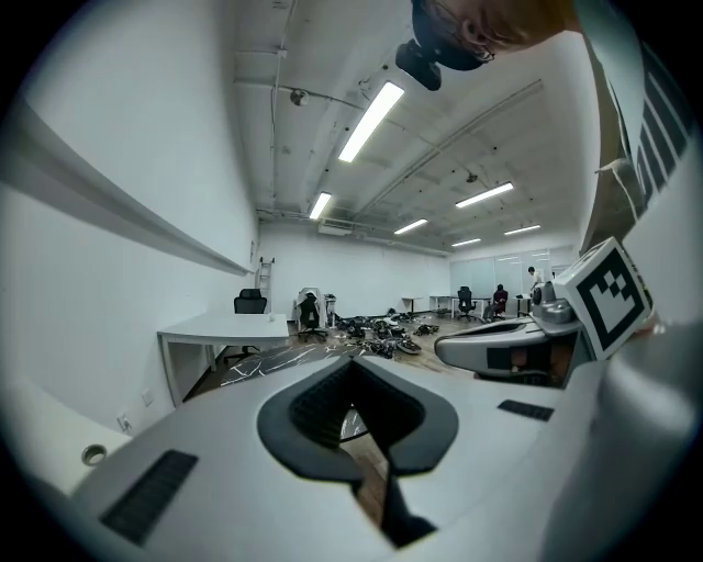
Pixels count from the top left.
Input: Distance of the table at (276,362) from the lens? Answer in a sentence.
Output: The image puts the table at (276,362) at a depth of 0.75 meters.
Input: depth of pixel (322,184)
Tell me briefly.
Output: Pixel (322,184) sits 3.44 meters from the camera.
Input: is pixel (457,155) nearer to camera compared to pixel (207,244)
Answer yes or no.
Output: no
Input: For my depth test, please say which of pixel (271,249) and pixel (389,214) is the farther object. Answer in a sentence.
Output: As for pixel (271,249) and pixel (389,214), the farther away is pixel (389,214).
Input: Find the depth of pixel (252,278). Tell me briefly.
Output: From the lens, pixel (252,278) is about 4.17 meters away.
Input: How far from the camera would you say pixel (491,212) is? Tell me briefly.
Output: Judging by eye, pixel (491,212) is 4.45 meters from the camera.
